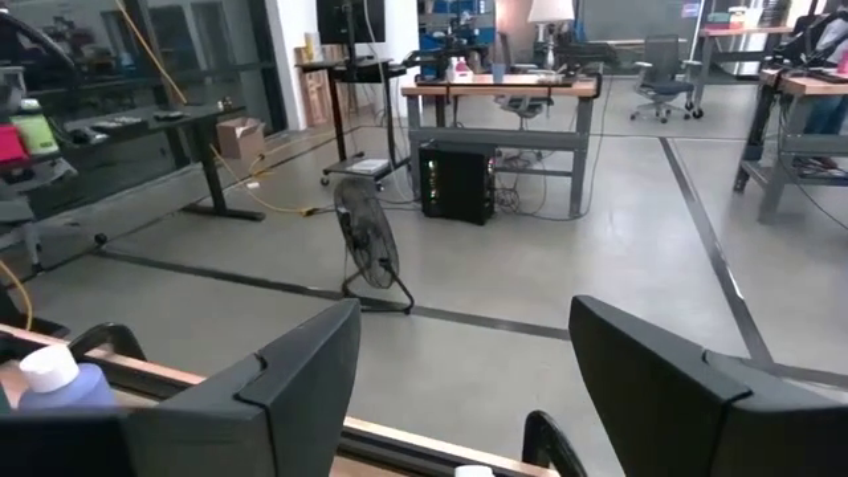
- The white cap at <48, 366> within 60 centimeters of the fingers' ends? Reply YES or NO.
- YES
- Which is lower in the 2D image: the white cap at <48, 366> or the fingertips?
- In the 2D image, the white cap at <48, 366> appears lower than the fingertips.
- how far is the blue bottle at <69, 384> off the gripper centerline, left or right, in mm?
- 275 millimeters to the left, more or less.
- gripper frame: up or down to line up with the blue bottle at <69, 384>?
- Move down.
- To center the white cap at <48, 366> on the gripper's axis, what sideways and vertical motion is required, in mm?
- Go 283 millimeters to the left and 135 millimeters down.
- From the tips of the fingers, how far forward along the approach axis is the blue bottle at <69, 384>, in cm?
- Around 15.5 centimeters to go.
